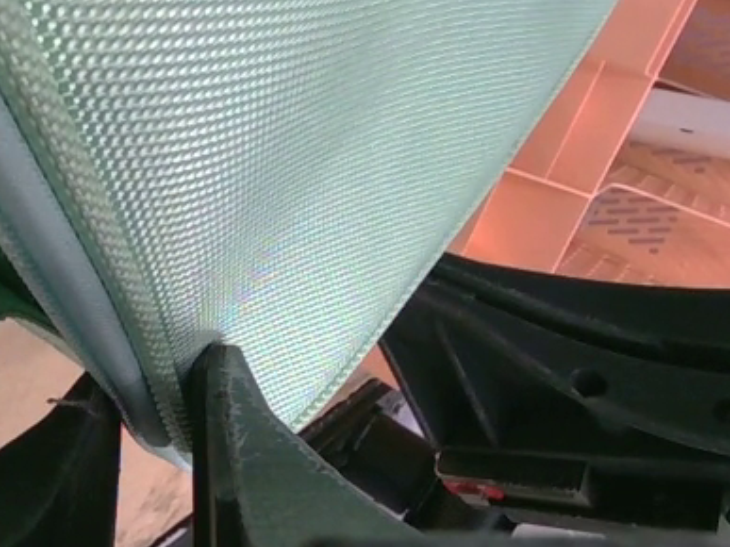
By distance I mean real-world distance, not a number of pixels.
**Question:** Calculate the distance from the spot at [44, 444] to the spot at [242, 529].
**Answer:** around 35mm

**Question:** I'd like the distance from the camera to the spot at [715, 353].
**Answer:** around 239mm

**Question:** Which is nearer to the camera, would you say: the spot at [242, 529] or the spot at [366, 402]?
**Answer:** the spot at [242, 529]

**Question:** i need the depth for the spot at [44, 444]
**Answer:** around 95mm

